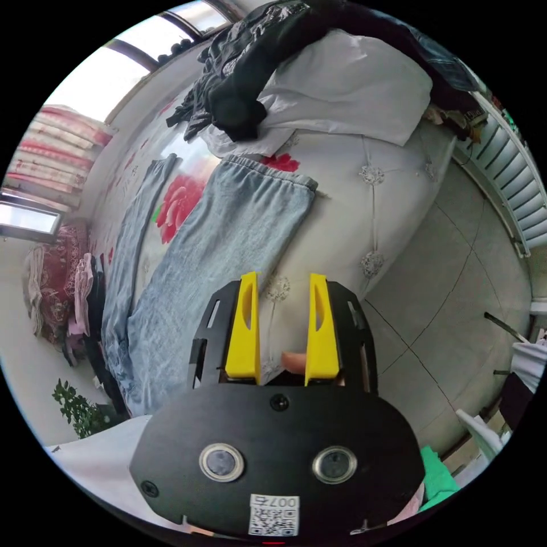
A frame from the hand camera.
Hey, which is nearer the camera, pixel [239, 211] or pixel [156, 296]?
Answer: pixel [239, 211]
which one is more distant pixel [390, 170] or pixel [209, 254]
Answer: pixel [209, 254]
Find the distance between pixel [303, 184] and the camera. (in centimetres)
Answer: 22.0 centimeters
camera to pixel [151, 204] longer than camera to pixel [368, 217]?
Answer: yes
